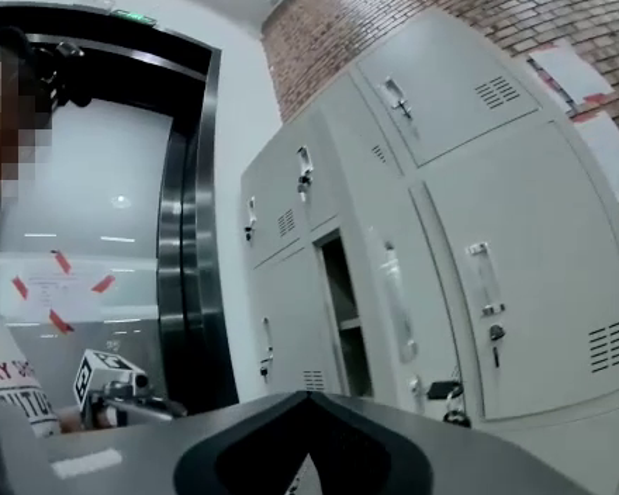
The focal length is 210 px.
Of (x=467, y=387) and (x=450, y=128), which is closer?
(x=467, y=387)

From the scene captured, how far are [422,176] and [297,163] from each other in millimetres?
384

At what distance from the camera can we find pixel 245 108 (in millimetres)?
1345

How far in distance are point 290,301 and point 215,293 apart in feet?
0.878

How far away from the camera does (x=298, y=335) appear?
0.530 meters

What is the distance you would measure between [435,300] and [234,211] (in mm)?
802

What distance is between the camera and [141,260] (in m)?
0.716

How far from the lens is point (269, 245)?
0.684m

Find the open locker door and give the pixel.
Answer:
(391,300)

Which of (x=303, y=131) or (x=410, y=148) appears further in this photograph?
(x=303, y=131)

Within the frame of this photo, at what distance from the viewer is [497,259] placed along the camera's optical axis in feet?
0.838

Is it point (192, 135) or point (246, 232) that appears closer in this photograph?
point (246, 232)

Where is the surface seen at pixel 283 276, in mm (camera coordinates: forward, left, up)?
(610, 76, -82)

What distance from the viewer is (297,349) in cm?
52.6

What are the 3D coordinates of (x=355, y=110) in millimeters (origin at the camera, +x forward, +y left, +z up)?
(514, -113, 358)

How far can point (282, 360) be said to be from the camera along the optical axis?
1.847 feet

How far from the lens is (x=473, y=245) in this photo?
283mm

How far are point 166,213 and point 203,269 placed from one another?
1.359ft
